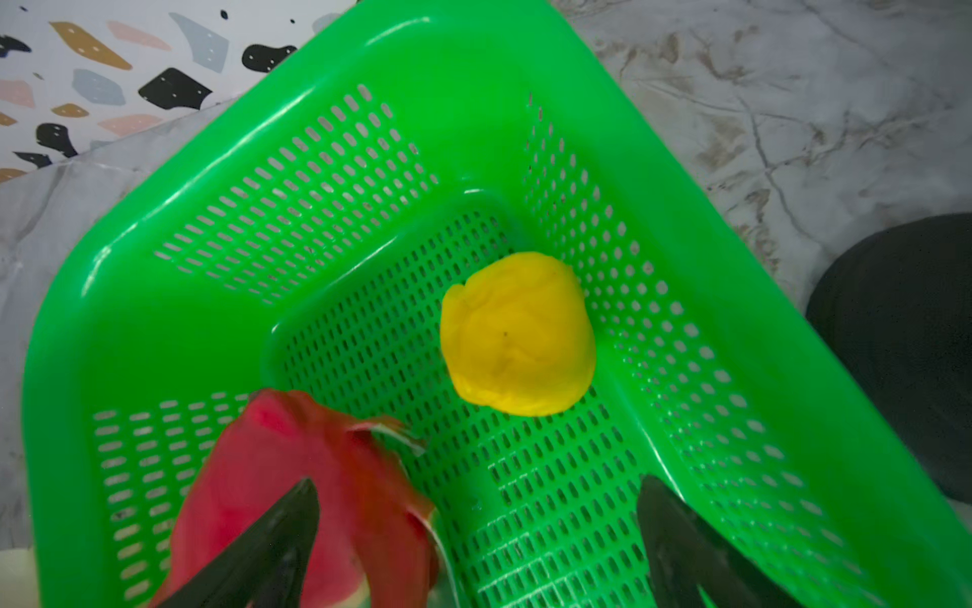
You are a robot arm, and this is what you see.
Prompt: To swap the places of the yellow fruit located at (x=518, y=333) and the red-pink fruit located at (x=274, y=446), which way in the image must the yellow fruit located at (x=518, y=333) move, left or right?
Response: Left

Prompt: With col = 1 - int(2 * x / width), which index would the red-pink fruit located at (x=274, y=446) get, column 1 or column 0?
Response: Column 1

